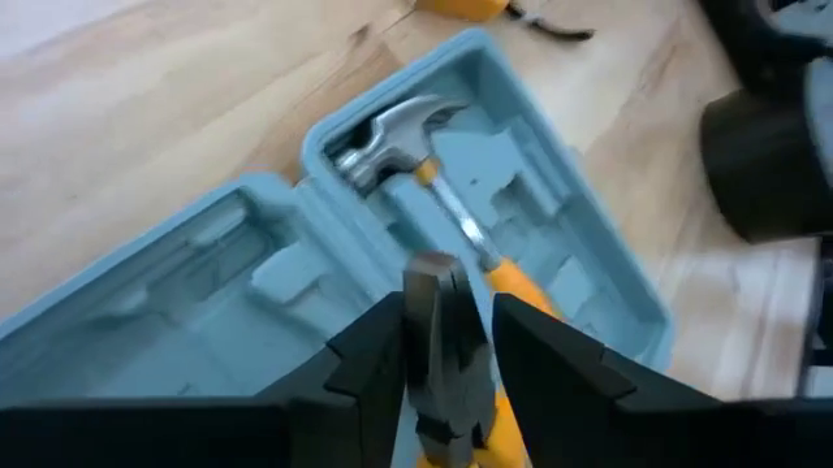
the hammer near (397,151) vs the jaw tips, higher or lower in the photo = higher
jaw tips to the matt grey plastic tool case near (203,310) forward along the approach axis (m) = 0.02
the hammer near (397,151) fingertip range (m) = 0.08
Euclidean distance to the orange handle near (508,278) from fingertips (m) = 0.08
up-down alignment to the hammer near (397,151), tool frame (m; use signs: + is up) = 0.03
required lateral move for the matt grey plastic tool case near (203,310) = left
